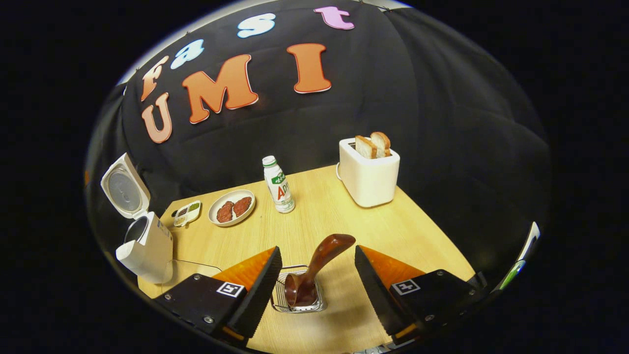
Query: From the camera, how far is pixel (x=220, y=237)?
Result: 406 mm
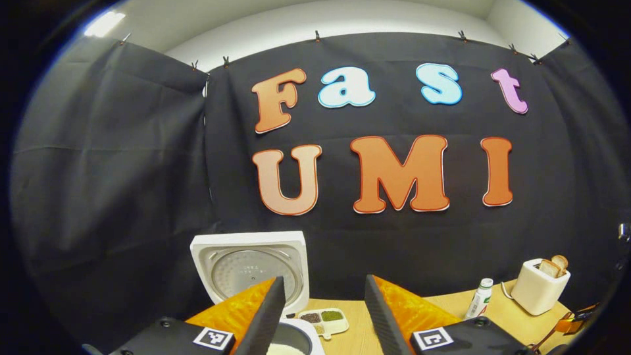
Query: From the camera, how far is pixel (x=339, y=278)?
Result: 743 mm
